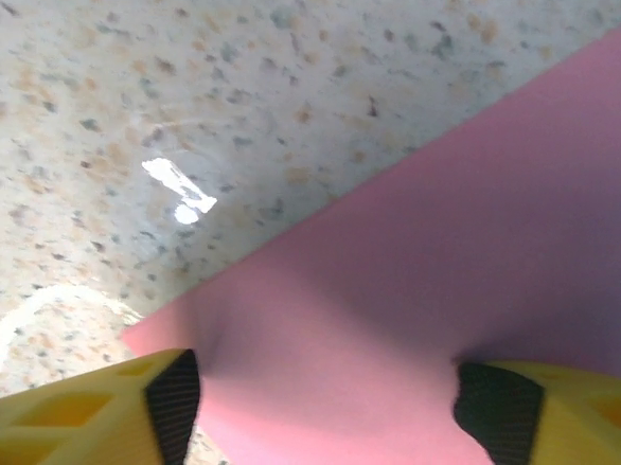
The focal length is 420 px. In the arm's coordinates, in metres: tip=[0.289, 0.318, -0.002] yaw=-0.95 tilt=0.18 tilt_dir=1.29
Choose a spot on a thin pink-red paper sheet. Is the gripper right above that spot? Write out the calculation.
Thin pink-red paper sheet: at (517, 242)
Spot straight below the gripper: (342, 369)
Offset right in the image: about 0.033 m
Offset up in the image: about 0.033 m
Image right, in the arm's axes = (cos(yaw), sin(yaw)) = (cos(-0.95), sin(-0.95)) = (0.582, -0.813)
Image up, in the arm's axes = (-sin(yaw), cos(yaw)) = (0.813, 0.582)
Move = offset right * image right + offset up * image up = 0.033 * (0.582, -0.813) + 0.033 * (0.813, 0.582) = (0.046, -0.008) m
Target = tip + move = (0.289, 0.318) + (0.046, -0.008) = (0.335, 0.310) m
Distance to move = sqrt(0.046^2 + (-0.008)^2) = 0.047 m
Lined up (within 0.02 m)? 0.047 >= 0.02, so no
